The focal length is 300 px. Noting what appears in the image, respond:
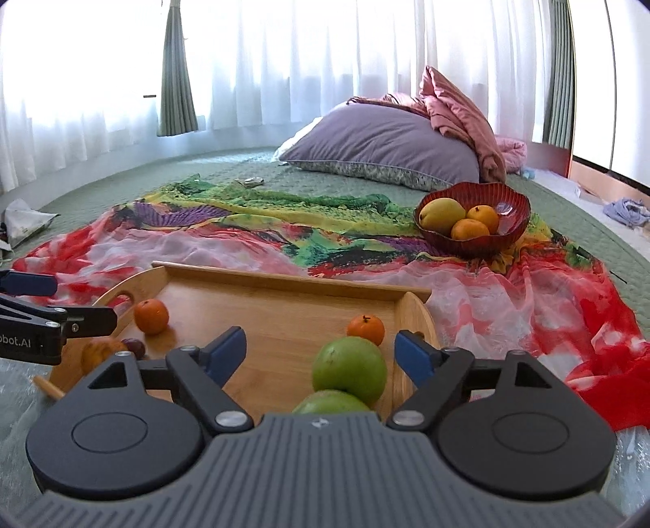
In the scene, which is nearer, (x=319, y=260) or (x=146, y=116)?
(x=319, y=260)

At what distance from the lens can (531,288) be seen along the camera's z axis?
333mm

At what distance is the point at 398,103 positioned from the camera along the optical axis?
1.085 m

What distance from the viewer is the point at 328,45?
1311 millimetres

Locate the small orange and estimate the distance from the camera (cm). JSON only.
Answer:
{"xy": [365, 329], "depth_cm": 26.7}

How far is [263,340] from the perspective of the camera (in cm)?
28.8

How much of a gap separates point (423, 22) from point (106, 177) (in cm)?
181.4

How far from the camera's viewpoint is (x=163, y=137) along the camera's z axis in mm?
1598

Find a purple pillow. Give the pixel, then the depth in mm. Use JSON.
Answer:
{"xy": [386, 148], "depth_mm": 853}

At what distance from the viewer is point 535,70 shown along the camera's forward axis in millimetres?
1092

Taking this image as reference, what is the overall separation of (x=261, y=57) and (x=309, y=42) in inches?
11.15

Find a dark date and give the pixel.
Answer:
[134, 347]

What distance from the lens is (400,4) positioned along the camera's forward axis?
1112 mm

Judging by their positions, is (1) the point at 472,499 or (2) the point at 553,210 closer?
(1) the point at 472,499

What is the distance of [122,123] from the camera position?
1209 mm

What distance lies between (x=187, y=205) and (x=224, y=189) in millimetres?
149

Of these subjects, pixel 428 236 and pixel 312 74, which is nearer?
pixel 428 236

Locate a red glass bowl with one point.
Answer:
(474, 247)

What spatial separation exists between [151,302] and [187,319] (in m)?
0.048

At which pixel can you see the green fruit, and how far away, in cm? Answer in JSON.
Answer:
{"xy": [349, 370], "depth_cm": 19.4}

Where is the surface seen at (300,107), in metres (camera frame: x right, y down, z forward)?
(-0.111, -0.828, 1.511)

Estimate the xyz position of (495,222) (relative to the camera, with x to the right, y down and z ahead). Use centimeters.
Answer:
(30.4, -6.3, 46.7)
